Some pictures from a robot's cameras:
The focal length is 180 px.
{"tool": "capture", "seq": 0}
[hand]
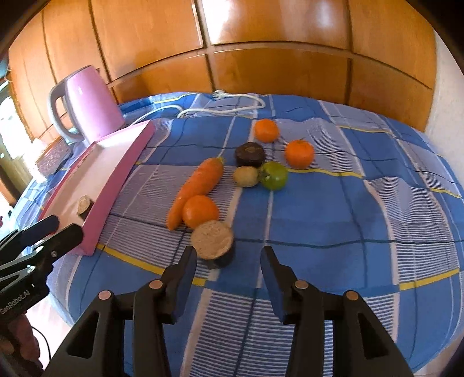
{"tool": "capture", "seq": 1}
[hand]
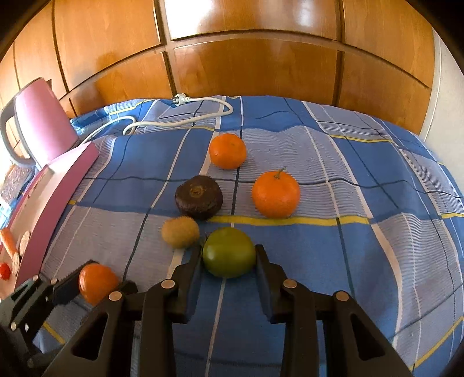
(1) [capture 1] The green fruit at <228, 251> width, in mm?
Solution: roughly 33 millimetres
